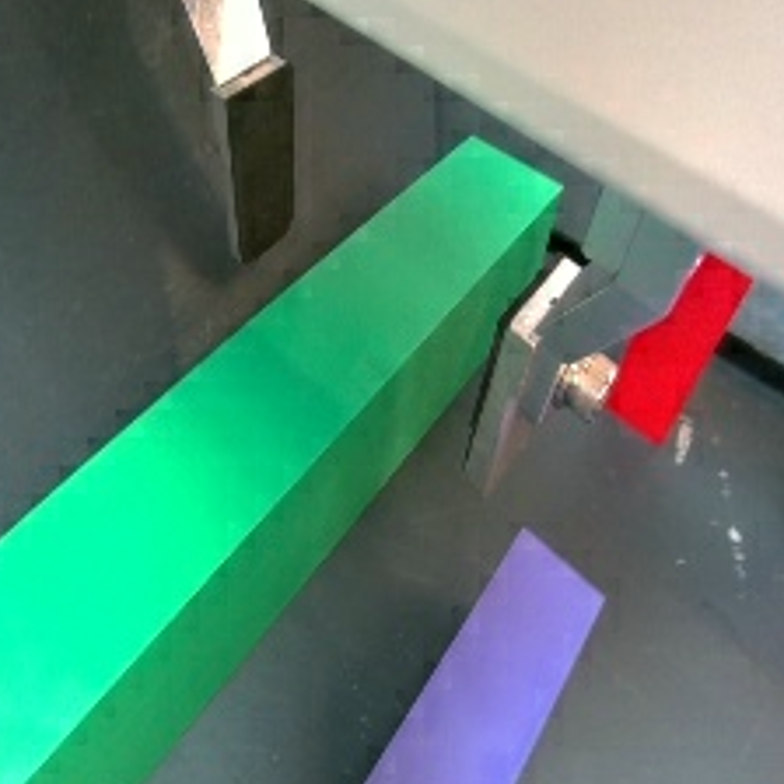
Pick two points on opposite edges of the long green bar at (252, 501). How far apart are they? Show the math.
Real size: about 5.4 cm
Edge pixels: (145, 415), (322, 558)
Apparent size = sqrt((322 - 145)^2 + (558 - 415)^2) = 228 px
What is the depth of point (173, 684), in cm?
11.6
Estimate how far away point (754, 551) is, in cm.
15.7
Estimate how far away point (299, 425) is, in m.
0.13
